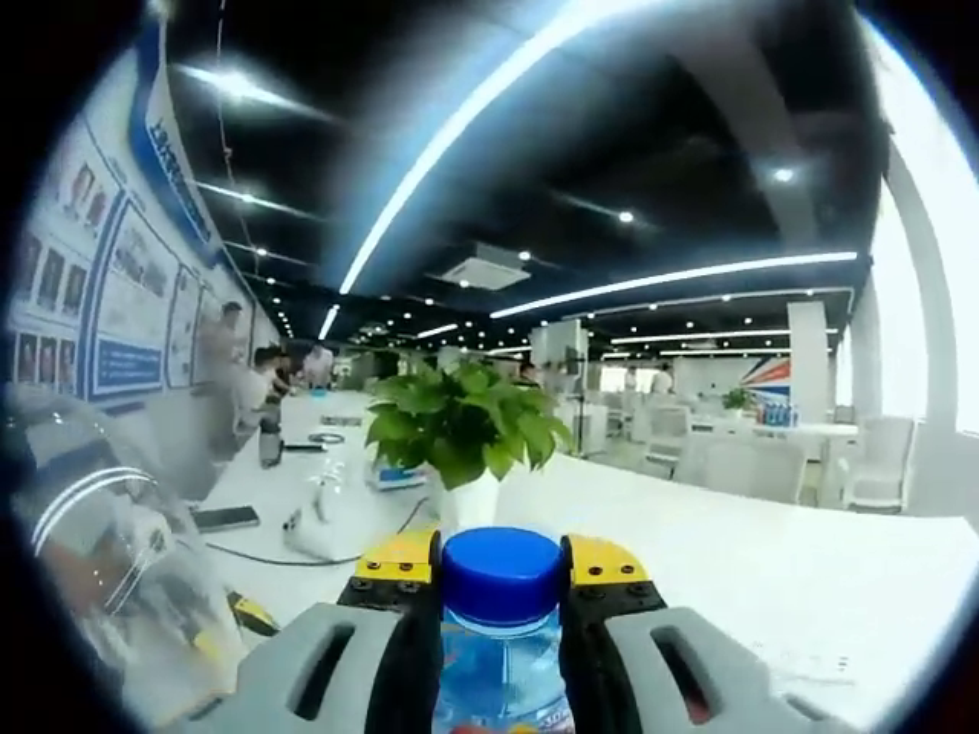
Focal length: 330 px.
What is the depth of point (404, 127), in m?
1.827
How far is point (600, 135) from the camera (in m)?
1.878
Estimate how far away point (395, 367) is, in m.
4.878
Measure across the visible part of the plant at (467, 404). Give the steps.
True span ≈ 20.1 cm
Endpoints: (466, 363), (471, 480)
Span in the image = sqrt((471 - 466)^2 + (480 - 363)^2) = 117 px
